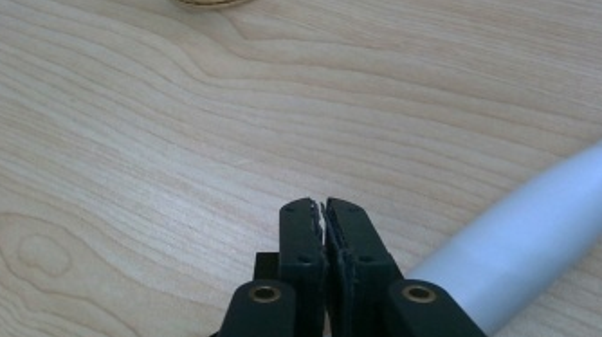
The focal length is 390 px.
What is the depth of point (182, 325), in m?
0.121
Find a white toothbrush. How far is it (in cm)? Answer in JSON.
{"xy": [554, 213], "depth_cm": 11.5}
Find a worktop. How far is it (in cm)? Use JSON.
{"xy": [128, 143], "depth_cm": 15.6}
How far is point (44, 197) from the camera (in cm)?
15.0
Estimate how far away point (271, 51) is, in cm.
16.6
